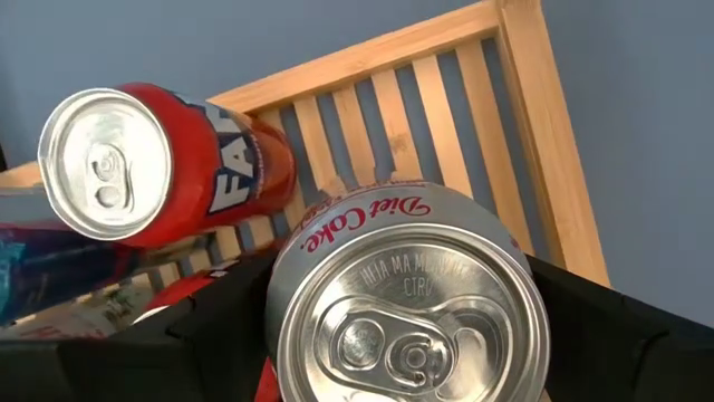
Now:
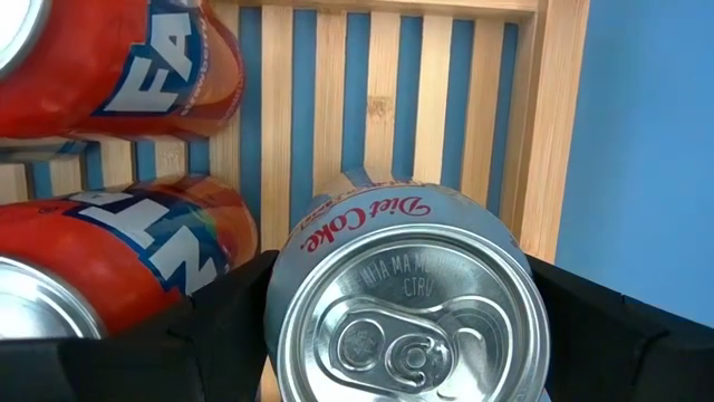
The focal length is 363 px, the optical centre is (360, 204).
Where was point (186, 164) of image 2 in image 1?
[273, 231]
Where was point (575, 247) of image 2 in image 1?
[626, 207]
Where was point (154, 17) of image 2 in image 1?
[222, 150]
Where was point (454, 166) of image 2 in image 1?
[478, 170]
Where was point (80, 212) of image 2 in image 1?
[209, 273]
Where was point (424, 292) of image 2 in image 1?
moved
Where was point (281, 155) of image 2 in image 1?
hidden
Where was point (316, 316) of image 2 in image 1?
moved
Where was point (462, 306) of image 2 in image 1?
moved
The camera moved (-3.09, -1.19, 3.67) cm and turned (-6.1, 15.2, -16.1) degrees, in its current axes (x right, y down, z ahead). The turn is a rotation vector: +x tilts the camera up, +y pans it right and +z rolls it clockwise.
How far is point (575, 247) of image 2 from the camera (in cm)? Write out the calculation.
Same point in image 1: (626, 207)
Lens distortion: small
Corrected for the turn = (626, 207) rotated by (6.1, -15.2, 16.1) degrees = (495, 222)
Disparity in x = 495 - 575 = -80 px
Pixels from centre = 495 - 360 = 135 px
Depth = (focal length * move right - pixels from centre * move ahead) / disparity = (363 * (-3.09) - 135 * 3.67) / (-80) = (-1121.67 - 495.45) / (-80) = -1617.12 / (-80) = 20.2 cm
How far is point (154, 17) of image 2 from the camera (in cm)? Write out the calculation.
Same point in image 1: (222, 150)
Lens distortion: small
Corrected for the turn = (222, 150) rotated by (6.1, -15.2, 16.1) degrees = (123, 40)
Disparity in x = 123 - 154 = -31 px
Pixels from centre = 123 - 360 = -237 px
Depth = (focal length * move right - pixels from centre * move ahead) / disparity = (363 * (-3.09) - (-237) * 3.67) / (-31) = (-1121.67 - (-869.79)) / (-31) = -251.88 / (-31) = 8.1 cm
